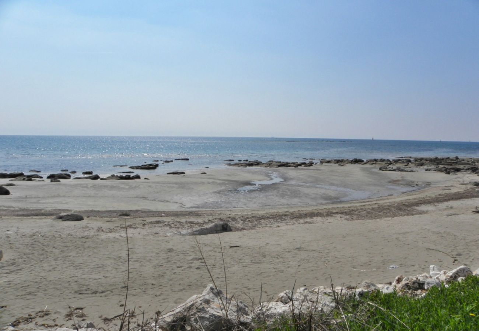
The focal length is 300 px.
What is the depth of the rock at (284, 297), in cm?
476.6
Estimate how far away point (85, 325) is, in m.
4.588
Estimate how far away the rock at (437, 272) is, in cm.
636.3
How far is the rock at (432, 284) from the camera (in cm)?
503.1
